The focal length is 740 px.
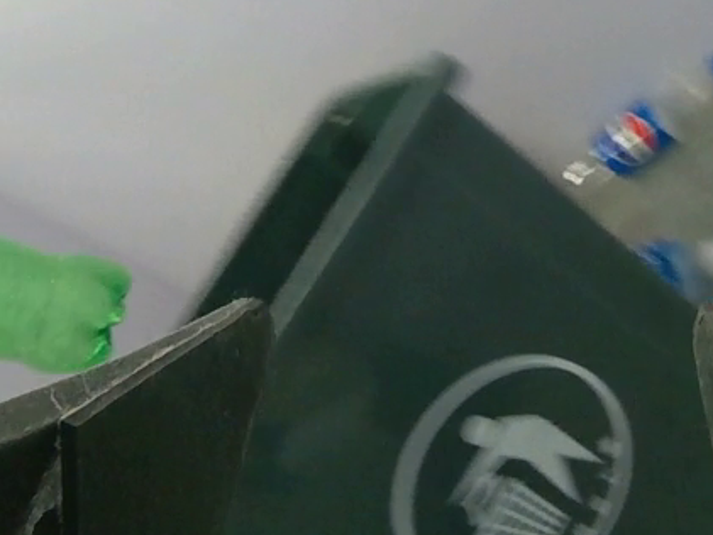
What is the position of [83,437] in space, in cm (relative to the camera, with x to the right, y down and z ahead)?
(-3.1, 2.0, 9.5)

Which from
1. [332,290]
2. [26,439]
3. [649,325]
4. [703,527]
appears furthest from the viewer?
[703,527]

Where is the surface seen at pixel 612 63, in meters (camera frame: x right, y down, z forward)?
(0.278, -0.223, 0.758)

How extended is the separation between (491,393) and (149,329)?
34.00 inches

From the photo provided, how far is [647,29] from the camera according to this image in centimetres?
71.9

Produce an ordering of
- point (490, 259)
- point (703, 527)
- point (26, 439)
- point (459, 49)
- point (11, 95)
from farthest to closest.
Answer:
point (11, 95)
point (459, 49)
point (703, 527)
point (490, 259)
point (26, 439)

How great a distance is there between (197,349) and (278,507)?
0.750 feet

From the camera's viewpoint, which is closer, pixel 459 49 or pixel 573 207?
pixel 573 207

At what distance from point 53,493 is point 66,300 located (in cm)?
32.8

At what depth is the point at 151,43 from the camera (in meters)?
0.896

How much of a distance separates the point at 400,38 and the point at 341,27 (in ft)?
0.217

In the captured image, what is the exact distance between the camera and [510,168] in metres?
0.346

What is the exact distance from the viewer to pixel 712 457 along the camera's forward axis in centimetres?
40.9

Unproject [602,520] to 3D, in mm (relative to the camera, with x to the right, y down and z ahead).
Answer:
(133, 139, 390)

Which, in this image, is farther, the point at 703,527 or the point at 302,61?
the point at 302,61

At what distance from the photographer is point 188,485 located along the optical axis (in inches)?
4.81

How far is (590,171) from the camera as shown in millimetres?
793

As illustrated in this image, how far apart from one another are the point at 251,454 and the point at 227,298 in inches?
10.28

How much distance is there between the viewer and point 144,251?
1.168 metres

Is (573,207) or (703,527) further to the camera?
(703,527)

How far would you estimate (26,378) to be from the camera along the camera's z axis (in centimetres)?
101.9

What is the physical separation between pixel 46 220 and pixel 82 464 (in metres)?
1.124

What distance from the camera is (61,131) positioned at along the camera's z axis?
40.50 inches
